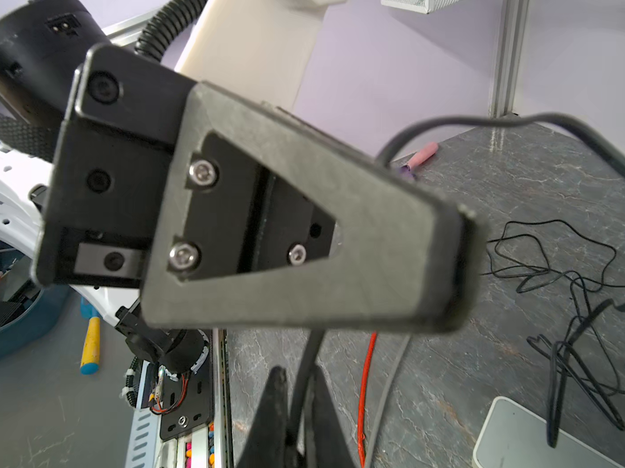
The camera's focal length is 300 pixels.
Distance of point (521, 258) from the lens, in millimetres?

Approximately 447 millimetres.

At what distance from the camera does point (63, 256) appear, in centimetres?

Approximately 8.3 centimetres.

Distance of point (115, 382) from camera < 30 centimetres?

No.

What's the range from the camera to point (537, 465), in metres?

Approximately 0.286 metres.

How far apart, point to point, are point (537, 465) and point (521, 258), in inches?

Approximately 9.6 inches.

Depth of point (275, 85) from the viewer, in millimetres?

Approximately 107 millimetres.

